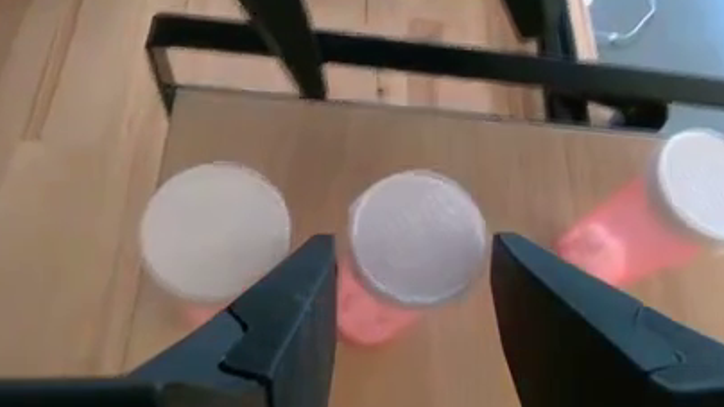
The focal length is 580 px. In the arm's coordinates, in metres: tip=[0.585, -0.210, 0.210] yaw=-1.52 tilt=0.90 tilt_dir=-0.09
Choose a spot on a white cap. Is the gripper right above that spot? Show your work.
White cap: at (215, 219)
Spot straight below the gripper: (424, 254)
Error right in the image ≈ -0.039 m
Error up in the image ≈ 0.005 m
Image right, in the arm's axes = (cos(yaw), sin(yaw)) = (cos(-1.52), sin(-1.52)) = (0.051, -0.999)
Image up, in the arm's axes = (-sin(yaw), cos(yaw)) = (0.999, 0.051)
Move = error right * image right + error up * image up = -0.039 * (0.051, -0.999) + 0.005 * (0.999, 0.051) = (0.003, 0.039) m
Goal = tip + move = (0.585, -0.210) + (0.003, 0.039) = (0.588, -0.171) m
Length of the move = sqrt(0.003^2 + 0.039^2) = 0.039 m
Lined up (within 0.02 m)? 0.039 >= 0.02, so no
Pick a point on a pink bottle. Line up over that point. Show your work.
Pink bottle: at (689, 210)
Spot straight below the gripper: (424, 254)
Error right in the image ≈ 0.063 m
Error up in the image ≈ 0.016 m
Image right, in the arm's axes = (cos(yaw), sin(yaw)) = (cos(-1.52), sin(-1.52)) = (0.051, -0.999)
Image up, in the arm's axes = (-sin(yaw), cos(yaw)) = (0.999, 0.051)
Move = error right * image right + error up * image up = 0.063 * (0.051, -0.999) + 0.016 * (0.999, 0.051) = (0.019, -0.062) m
Goal = tip + move = (0.585, -0.210) + (0.019, -0.062) = (0.604, -0.272) m
Length of the move = sqrt(0.019^2 + (-0.062)^2) = 0.065 m
Lined up to begin with (within 0.02 m)? 0.065 >= 0.02, so no
